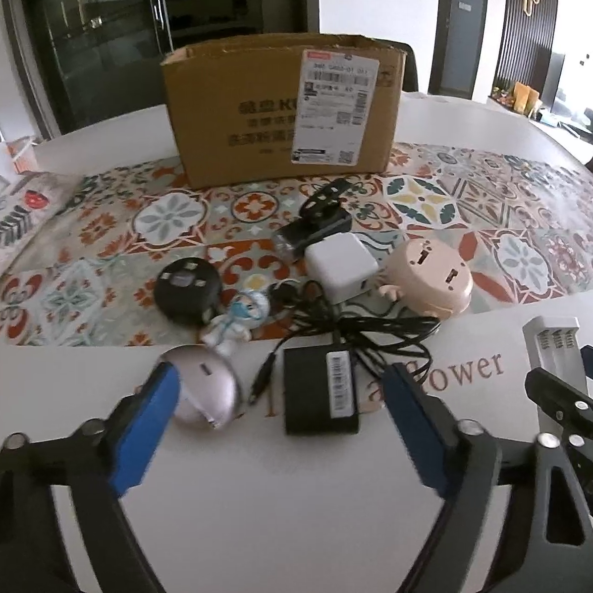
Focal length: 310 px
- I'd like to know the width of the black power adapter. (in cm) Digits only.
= 3.9
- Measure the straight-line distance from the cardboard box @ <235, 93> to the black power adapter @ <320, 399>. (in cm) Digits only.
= 26.2
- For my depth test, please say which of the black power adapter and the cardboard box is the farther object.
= cardboard box
